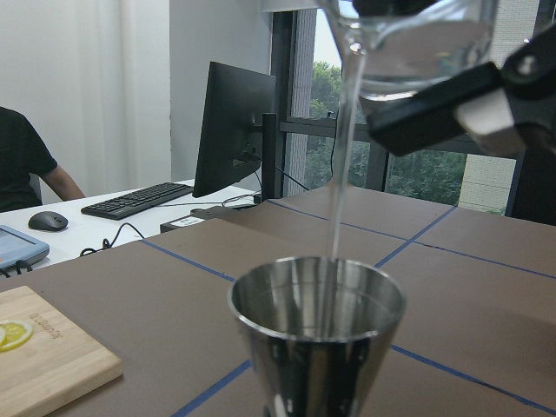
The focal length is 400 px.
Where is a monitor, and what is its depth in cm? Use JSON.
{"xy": [238, 116], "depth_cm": 107.7}
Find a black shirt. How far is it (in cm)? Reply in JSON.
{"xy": [23, 152], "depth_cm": 148.3}
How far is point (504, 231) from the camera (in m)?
0.981
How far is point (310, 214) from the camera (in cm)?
102.1
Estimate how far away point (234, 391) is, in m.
0.407
